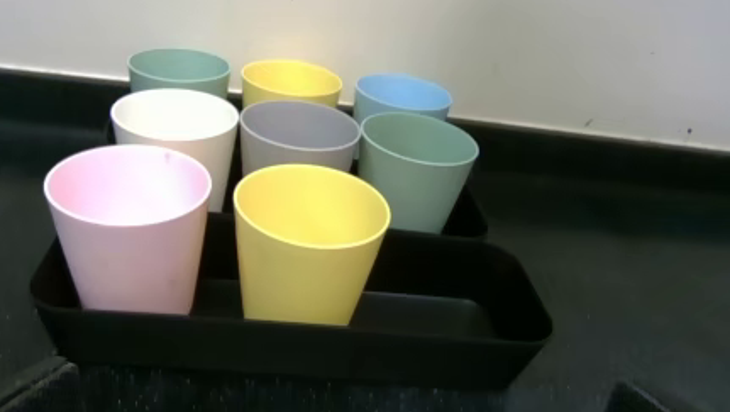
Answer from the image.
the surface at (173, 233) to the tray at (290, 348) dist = 81 mm
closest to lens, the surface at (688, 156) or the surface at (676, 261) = the surface at (676, 261)
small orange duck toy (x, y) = not found
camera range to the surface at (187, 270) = 269 mm
